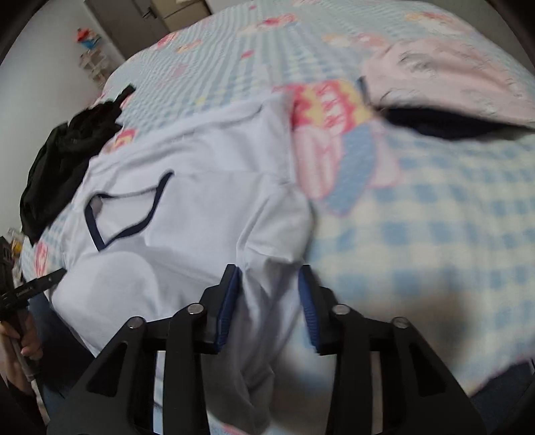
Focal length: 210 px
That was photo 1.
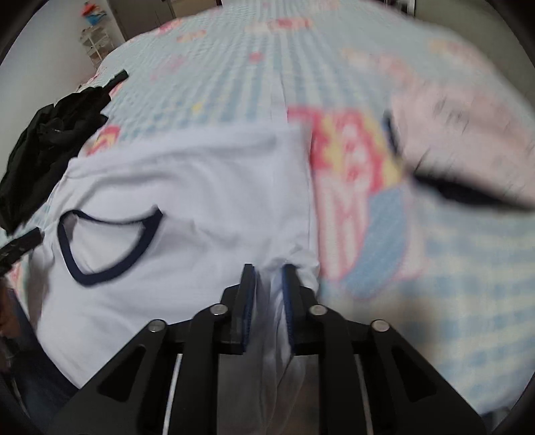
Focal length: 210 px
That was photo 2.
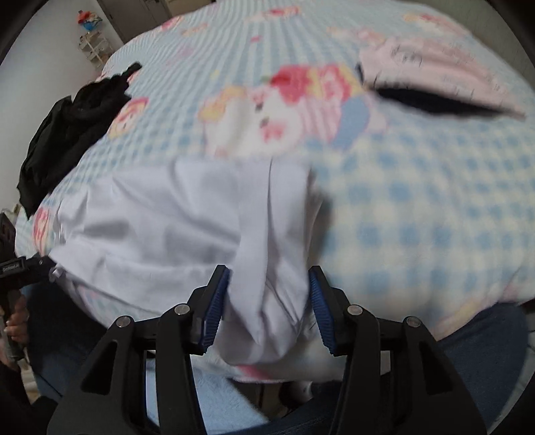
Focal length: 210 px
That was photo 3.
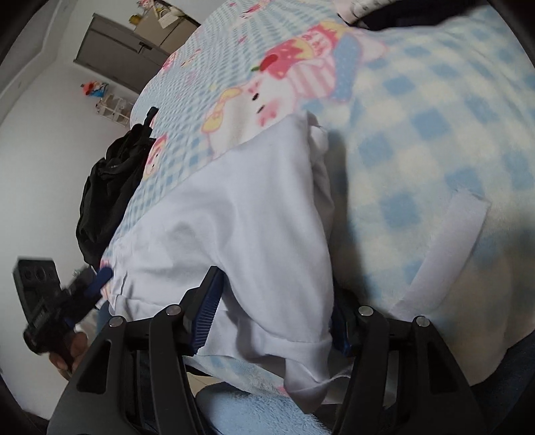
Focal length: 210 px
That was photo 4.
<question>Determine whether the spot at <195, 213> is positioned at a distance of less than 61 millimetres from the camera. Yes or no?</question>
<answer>No.</answer>
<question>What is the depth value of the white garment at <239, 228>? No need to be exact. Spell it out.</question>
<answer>One hundred four millimetres.</answer>
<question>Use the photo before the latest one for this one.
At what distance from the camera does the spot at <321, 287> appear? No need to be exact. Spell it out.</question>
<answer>Ninety-four millimetres.</answer>
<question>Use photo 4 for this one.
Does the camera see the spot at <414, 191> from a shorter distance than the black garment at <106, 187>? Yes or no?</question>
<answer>Yes.</answer>
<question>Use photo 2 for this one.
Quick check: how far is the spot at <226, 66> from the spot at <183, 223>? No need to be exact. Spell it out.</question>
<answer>Three hundred six millimetres.</answer>
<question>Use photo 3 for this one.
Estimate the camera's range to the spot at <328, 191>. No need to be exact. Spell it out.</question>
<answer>One hundred forty-six millimetres.</answer>
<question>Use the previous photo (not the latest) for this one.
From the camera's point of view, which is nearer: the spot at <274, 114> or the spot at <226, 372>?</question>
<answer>The spot at <226, 372>.</answer>
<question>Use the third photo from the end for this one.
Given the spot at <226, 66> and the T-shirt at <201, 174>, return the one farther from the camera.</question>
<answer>The spot at <226, 66>.</answer>
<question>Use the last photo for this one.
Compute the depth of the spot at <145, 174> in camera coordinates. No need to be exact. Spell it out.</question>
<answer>Three hundred sixty-six millimetres.</answer>
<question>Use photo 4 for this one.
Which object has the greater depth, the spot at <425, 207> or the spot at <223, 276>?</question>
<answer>The spot at <223, 276>.</answer>
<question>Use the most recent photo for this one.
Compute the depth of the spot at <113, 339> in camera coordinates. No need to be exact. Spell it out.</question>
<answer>Fifty-two millimetres.</answer>
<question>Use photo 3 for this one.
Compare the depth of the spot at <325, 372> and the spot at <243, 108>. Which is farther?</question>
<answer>The spot at <243, 108>.</answer>
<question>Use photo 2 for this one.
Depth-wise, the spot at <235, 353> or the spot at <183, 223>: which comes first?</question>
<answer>The spot at <235, 353>.</answer>
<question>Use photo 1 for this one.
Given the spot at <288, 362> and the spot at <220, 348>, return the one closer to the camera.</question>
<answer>The spot at <220, 348>.</answer>
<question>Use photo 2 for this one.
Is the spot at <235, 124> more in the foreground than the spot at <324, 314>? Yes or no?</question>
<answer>No.</answer>
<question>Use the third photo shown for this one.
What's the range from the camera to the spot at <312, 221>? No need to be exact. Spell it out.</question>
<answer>One hundred twenty-one millimetres.</answer>
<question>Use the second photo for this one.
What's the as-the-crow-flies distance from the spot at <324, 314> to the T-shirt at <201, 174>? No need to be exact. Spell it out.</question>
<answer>One hundred forty-five millimetres.</answer>
